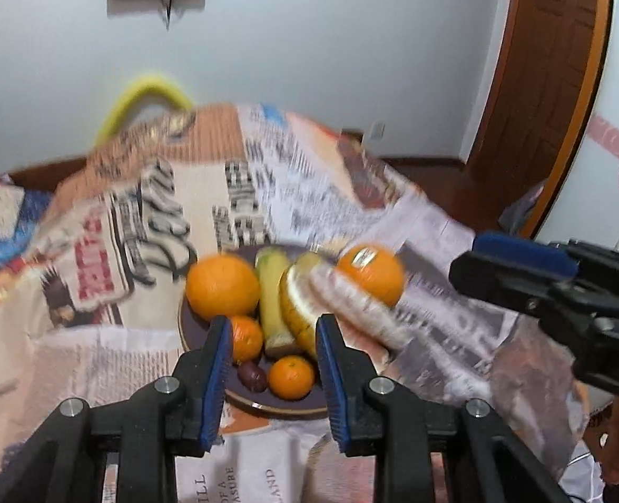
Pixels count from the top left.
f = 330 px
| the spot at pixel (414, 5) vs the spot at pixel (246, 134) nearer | the spot at pixel (246, 134) |
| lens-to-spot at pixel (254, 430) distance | 0.209 meters |
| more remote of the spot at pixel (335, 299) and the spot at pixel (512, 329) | the spot at pixel (512, 329) |
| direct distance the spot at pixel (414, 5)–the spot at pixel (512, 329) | 1.785 meters |
